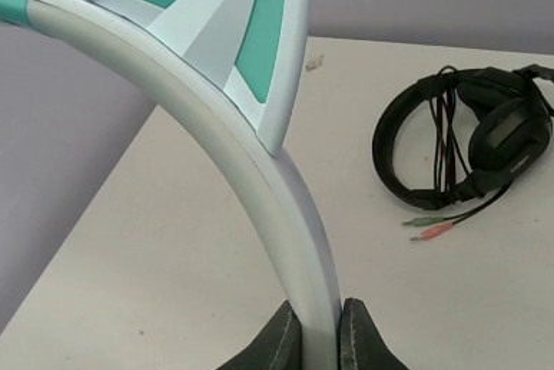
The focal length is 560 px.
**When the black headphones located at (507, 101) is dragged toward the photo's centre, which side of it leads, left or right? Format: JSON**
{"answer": "left"}

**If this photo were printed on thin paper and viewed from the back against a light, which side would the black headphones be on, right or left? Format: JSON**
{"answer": "left"}

